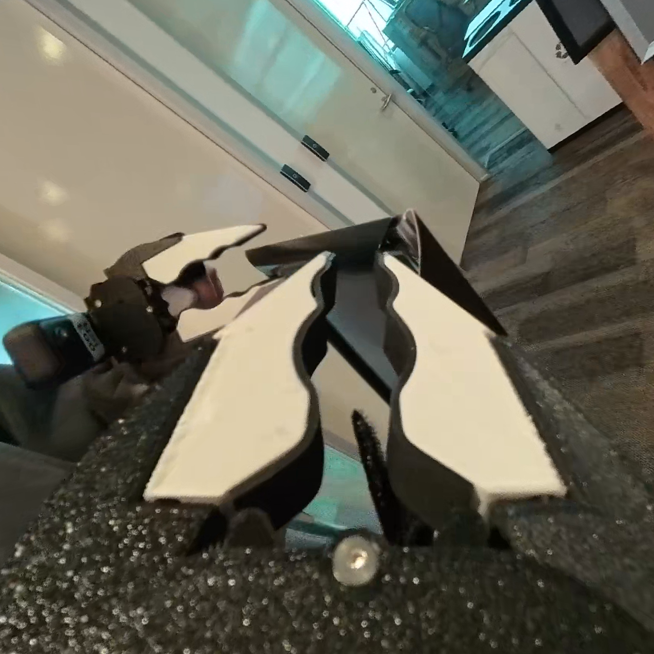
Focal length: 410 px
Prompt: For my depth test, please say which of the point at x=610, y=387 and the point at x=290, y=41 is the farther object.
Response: the point at x=290, y=41

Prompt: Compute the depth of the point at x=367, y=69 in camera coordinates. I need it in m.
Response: 2.46m

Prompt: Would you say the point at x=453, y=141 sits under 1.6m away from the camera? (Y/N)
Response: N

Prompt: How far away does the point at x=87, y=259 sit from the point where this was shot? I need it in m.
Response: 1.48m

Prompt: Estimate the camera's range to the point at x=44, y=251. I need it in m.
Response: 1.43m

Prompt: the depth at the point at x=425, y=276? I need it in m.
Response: 0.16m

